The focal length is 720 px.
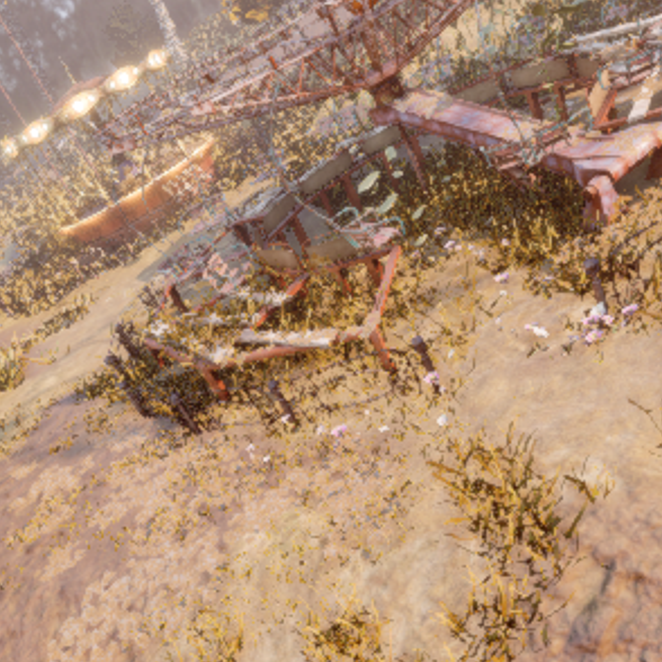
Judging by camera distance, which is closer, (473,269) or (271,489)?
(271,489)

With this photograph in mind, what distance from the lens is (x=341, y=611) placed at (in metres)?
6.45

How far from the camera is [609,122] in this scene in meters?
12.1

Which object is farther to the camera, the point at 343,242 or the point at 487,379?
the point at 343,242

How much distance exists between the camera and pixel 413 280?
11.9 metres

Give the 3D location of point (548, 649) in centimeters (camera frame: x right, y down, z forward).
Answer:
(167, 244, 518)

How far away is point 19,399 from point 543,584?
15.2 m

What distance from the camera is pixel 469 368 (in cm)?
887

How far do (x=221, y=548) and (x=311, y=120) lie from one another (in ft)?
86.5

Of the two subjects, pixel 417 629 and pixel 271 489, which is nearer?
pixel 417 629

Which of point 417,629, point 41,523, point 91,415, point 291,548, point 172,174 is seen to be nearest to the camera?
point 417,629

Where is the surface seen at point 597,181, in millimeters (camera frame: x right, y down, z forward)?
(3533, -1853, 10409)

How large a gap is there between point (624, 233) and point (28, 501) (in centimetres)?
986

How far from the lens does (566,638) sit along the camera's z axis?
518 cm

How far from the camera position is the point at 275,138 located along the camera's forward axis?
114ft

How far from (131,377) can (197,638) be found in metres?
7.71

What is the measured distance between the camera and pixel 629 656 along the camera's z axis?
488 cm

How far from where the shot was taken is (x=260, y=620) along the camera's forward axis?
6772 millimetres

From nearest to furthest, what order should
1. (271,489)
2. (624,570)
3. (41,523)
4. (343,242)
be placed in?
(624,570)
(271,489)
(41,523)
(343,242)

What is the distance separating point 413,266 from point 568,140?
3.23 metres

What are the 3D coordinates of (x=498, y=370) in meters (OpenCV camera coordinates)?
(1.93, 0.52, 8.52)

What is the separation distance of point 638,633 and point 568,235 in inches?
257

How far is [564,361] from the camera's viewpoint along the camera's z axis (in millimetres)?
8077
